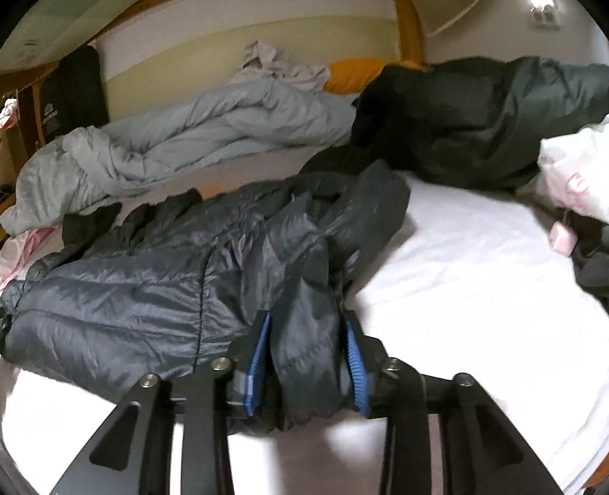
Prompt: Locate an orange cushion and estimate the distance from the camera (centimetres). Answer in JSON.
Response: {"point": [359, 75], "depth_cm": 73.7}

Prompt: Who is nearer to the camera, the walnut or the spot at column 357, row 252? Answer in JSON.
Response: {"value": null}

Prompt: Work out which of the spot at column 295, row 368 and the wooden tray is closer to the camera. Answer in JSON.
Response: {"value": null}

